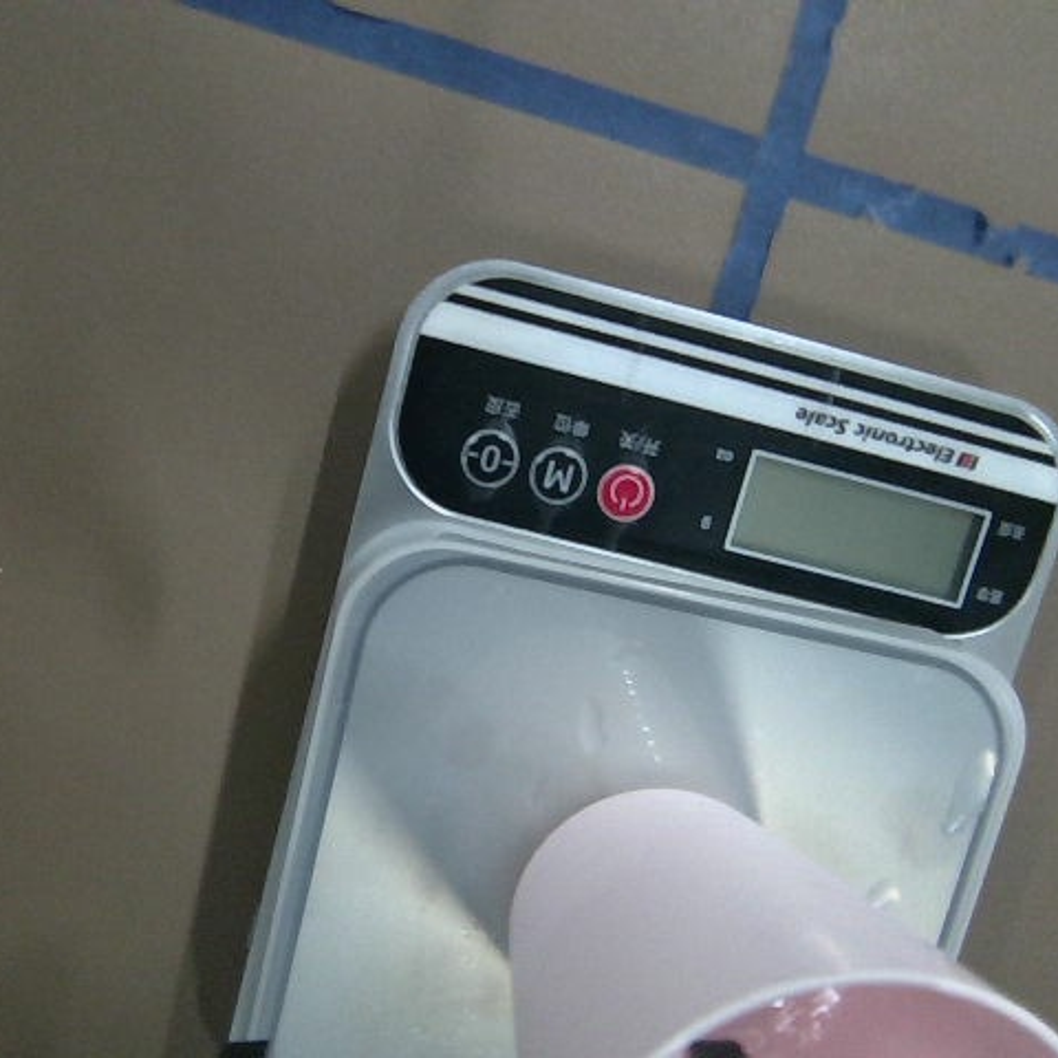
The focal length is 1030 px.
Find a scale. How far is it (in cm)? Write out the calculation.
Position in the image: (668, 545)
Edges: (325, 646), (1004, 810)
Span in the image = sqrt((1004 - 325)^2 + (810 - 646)^2) = 699 px
Actual span: about 14.5 cm
Depth = focal length * actual span / span in the image = 1030 * 14.5 / 699 = 21.4 cm
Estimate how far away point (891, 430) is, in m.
0.214
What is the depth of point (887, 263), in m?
0.227
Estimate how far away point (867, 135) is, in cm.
22.2
